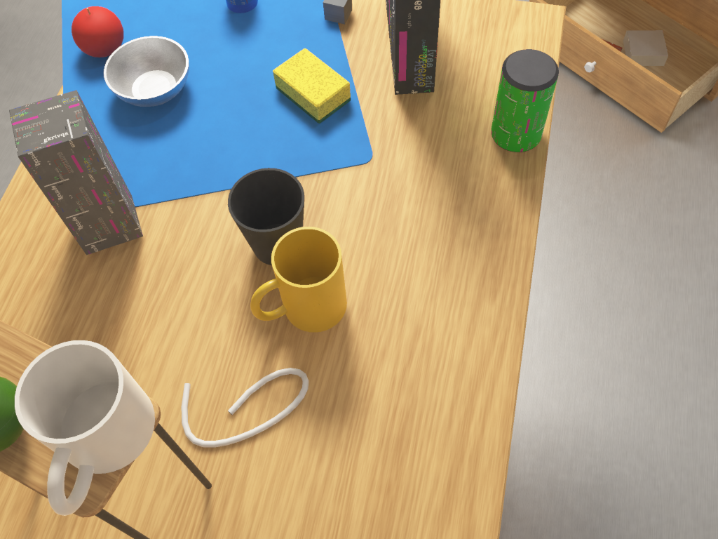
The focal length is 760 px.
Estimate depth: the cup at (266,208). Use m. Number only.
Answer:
0.910
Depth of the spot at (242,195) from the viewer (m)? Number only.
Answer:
0.870
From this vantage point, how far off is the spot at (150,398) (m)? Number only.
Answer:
0.565
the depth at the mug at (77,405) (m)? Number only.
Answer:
0.561
